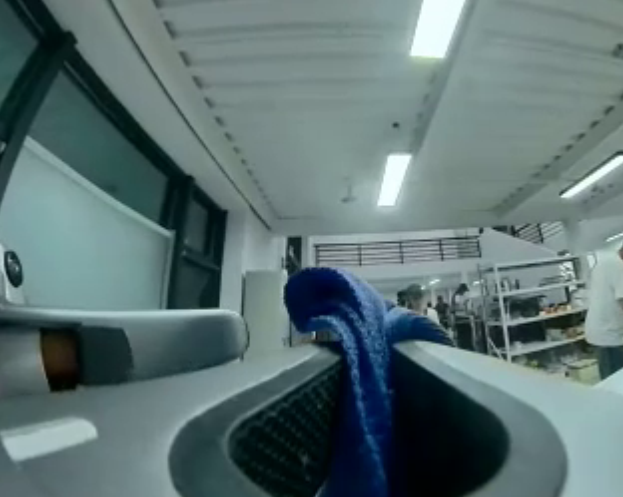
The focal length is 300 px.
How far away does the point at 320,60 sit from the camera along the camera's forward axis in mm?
1702

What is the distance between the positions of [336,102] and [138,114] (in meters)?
1.439

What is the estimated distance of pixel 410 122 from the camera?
89.70 inches

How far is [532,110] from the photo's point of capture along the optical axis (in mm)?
1945

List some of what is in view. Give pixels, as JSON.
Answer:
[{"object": "cloth", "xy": [356, 492]}]

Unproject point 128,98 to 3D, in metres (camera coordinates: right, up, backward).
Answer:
(-1.253, 0.922, -1.759)

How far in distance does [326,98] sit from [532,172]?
2856 millimetres

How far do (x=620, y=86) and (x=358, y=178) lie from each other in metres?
2.812

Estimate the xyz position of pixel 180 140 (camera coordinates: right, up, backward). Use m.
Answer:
(-1.048, 0.801, -2.238)

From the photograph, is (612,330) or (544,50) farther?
(612,330)

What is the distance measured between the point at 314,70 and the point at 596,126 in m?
2.772

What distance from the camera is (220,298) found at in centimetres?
339.0

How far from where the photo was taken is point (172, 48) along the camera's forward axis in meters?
1.604

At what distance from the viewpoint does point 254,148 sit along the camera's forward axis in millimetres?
2761

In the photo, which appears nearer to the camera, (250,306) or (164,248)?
(164,248)

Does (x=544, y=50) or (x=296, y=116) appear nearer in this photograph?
(x=544, y=50)

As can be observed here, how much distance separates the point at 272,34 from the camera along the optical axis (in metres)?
1.519

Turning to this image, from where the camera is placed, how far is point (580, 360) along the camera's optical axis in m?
3.197
